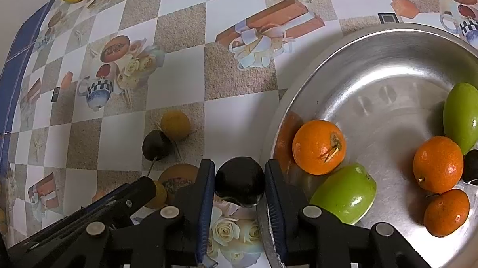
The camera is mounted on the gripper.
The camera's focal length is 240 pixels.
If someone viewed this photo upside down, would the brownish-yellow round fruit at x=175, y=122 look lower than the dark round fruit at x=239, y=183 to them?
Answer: yes
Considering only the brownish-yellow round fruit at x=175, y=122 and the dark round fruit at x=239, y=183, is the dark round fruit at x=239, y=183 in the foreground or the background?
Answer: the foreground
